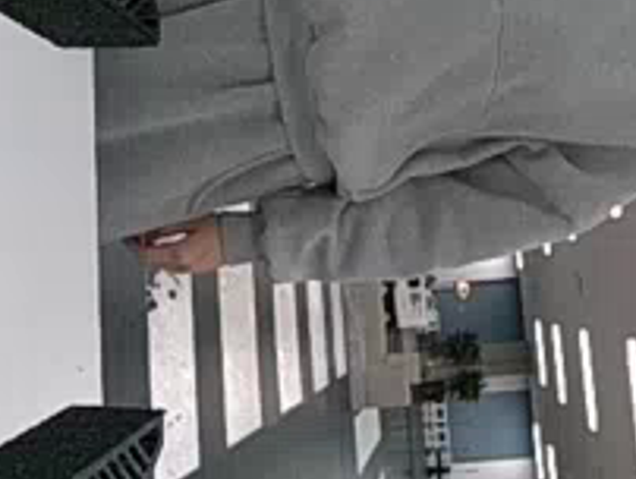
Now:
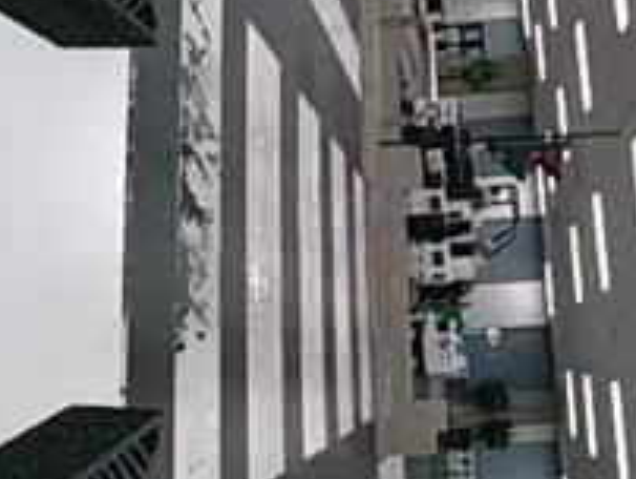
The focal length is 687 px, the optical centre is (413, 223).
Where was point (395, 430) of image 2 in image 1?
[369, 383]
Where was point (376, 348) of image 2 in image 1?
[348, 305]
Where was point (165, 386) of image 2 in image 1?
[139, 344]
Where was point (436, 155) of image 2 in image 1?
hidden
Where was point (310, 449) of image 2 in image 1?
[286, 403]
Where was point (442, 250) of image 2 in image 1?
hidden
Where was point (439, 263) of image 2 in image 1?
hidden
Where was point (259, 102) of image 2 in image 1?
hidden
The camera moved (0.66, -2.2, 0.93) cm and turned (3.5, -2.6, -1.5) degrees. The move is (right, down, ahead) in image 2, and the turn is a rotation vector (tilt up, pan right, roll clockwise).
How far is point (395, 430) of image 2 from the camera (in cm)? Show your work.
Same point in image 1: (369, 383)
Lens distortion: small
With the camera's turn undone = (369, 383) rotated by (-3.5, 2.6, 1.5) degrees = (395, 427)
Shift in y = 427 − 430 = -3 px, too small to triangulate
Depth by eye ≈ 653.4 cm
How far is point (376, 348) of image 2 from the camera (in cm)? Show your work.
Same point in image 1: (348, 305)
Lens distortion: small
With the camera's turn undone = (348, 305) rotated by (-3.5, 2.6, 1.5) degrees = (376, 346)
Shift in y = 346 − 348 = -2 px, too small to triangulate
Depth by eye ≈ 668.4 cm
